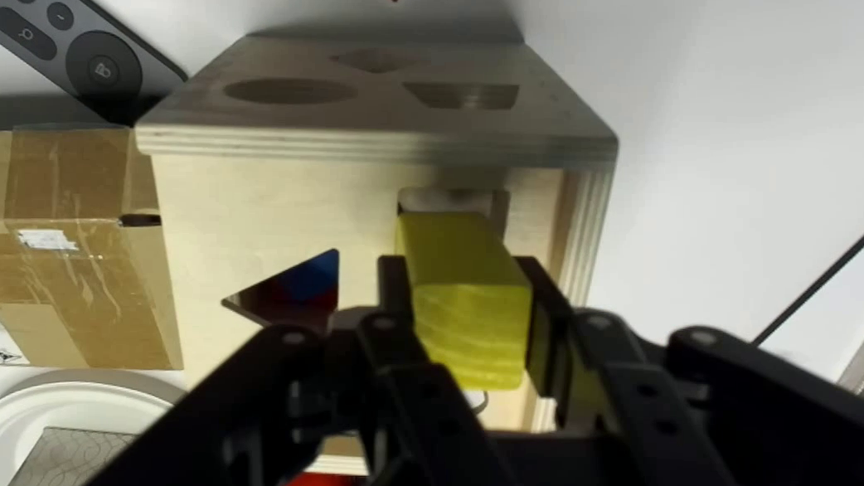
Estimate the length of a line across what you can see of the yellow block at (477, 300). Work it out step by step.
Physical span ≈ 2.8 cm
Opposite edges: (412, 300), (531, 300)
Span in pixels = 531 - 412 = 119 px
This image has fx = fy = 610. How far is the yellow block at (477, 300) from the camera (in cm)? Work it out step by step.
Distance from the camera = focal length × physical span / span in pixels = 610 × 2.8 / 119 = 14.4 cm
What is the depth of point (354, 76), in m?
0.23
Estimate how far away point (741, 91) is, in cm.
30.0
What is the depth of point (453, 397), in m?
0.10
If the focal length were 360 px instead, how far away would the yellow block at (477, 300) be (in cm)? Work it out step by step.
Distance from the camera = focal length × physical span / span in pixels = 360 × 2.8 / 119 = 8.5 cm
